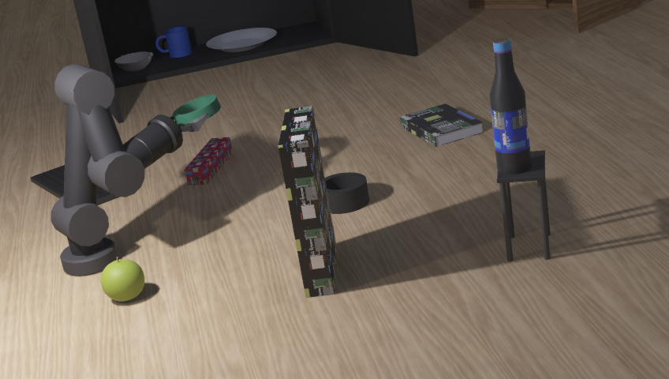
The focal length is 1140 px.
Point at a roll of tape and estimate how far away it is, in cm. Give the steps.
Position in the image: (196, 109)
Opposite edges: (174, 119), (218, 101)
Apparent size = √((218 - 174)² + (119 - 101)²) = 48 px
True size ≈ 9.5 cm
Distance from the camera = focal length × true size / apparent size = 1140 × 9.5 / 48 = 225.6 cm
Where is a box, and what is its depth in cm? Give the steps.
Position in the image: (208, 161)
Opposite edges: (199, 153), (218, 170)
Apparent size = √((218 - 199)² + (170 - 153)²) = 25 px
True size ≈ 6.2 cm
Distance from the camera = focal length × true size / apparent size = 1140 × 6.2 / 25 = 282.7 cm
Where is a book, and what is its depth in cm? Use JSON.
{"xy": [441, 125], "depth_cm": 264.7}
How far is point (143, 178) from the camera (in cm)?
218.7
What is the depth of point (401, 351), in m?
1.796
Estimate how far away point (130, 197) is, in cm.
259.4
